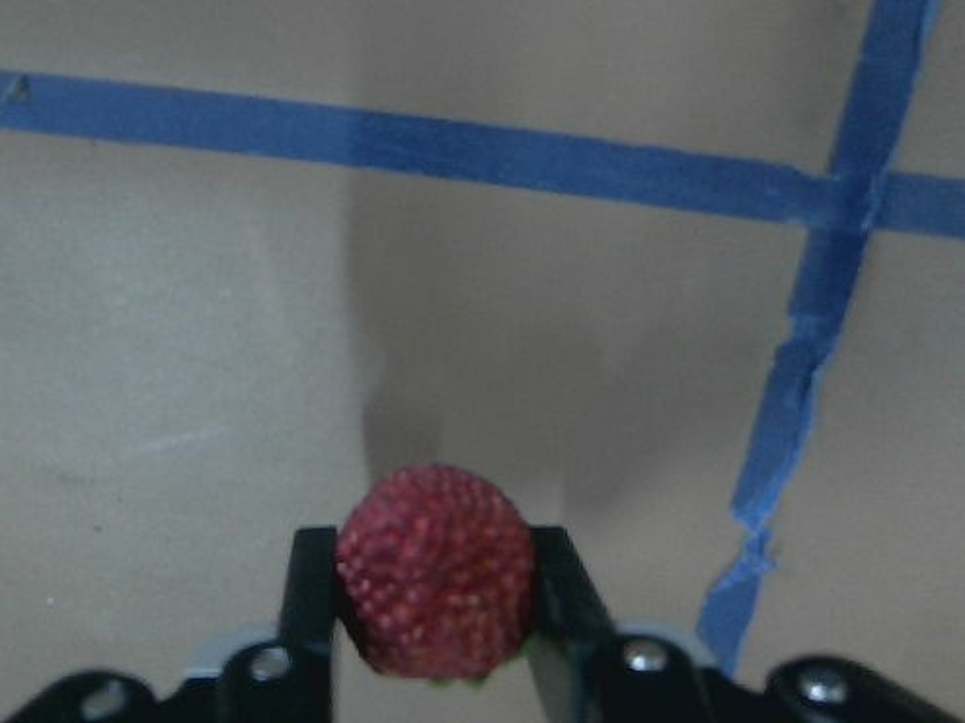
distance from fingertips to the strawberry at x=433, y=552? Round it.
3 centimeters
